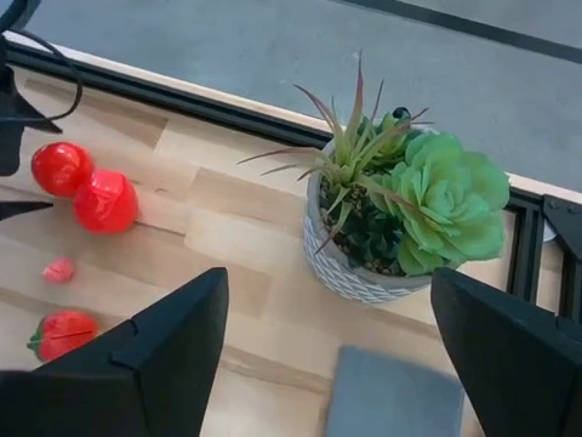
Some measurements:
With respect to the gripper tips, the lateral displacement of the red ball at (104, 199) is 7.5 inches to the left.
The horizontal offset in the image from the tool tip to the potted plant at (409, 194) is 2.2 inches to the right.
Along where the gripper points, the separation between its tips and the red ball at (104, 199) is 9.5 inches.
Along the tool axis, the red fruit at (61, 163) sits beyond the tool tip by 10.4 inches.
